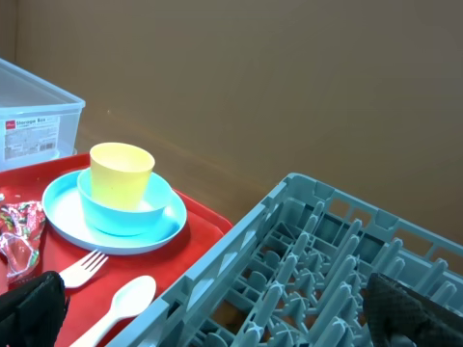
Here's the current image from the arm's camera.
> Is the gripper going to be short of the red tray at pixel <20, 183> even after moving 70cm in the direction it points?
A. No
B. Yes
A
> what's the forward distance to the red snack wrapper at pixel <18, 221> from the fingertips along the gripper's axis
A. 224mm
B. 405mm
A
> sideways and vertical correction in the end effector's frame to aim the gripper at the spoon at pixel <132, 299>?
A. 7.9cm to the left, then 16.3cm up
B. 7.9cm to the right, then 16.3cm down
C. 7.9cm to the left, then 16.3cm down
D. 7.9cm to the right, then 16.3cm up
C
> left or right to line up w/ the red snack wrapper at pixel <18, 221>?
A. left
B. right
A
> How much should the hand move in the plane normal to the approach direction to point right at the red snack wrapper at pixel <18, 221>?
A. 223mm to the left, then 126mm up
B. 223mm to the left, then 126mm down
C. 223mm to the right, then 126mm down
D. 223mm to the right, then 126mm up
B
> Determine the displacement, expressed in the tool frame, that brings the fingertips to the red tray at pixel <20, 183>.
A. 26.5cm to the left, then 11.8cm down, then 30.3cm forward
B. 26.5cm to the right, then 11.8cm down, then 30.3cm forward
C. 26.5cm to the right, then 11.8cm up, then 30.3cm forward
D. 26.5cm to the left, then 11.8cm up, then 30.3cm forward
A
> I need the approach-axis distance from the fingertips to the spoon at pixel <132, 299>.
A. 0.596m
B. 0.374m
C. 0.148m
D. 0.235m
C
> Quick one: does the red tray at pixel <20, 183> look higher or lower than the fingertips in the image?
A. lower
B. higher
B
